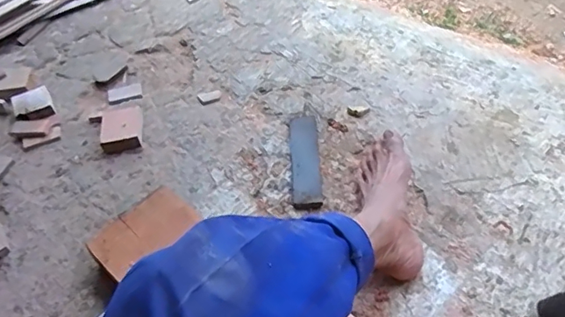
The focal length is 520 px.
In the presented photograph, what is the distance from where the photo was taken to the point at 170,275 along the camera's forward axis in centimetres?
42.7

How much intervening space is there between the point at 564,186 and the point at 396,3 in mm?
719

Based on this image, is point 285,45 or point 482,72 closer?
point 482,72

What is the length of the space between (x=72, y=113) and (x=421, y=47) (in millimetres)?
736

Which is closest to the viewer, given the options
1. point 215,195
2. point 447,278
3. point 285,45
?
point 447,278

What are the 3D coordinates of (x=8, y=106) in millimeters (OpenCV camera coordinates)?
(-569, -108, 1076)

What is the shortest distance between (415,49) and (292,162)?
1.263 ft

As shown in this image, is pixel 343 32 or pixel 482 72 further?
pixel 343 32

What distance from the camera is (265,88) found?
1052 mm

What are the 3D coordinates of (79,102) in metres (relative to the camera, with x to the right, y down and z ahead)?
(-0.428, -0.117, 1.091)

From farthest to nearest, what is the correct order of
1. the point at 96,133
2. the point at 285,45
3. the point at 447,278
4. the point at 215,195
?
the point at 285,45
the point at 96,133
the point at 215,195
the point at 447,278

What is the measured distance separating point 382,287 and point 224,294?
14.47 inches

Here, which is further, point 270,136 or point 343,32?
point 343,32

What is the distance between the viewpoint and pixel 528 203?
0.82m

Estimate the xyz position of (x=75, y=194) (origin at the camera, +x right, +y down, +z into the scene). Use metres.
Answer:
(-0.366, 0.064, 0.913)

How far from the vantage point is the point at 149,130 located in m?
1.01

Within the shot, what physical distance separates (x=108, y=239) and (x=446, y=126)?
609 millimetres

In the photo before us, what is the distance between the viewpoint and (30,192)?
0.93m

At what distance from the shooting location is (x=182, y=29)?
1.21m

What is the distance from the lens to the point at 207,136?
98.8 cm

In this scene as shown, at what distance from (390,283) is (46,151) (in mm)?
695

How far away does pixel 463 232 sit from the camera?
31.61 inches

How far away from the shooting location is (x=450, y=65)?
103.9 cm
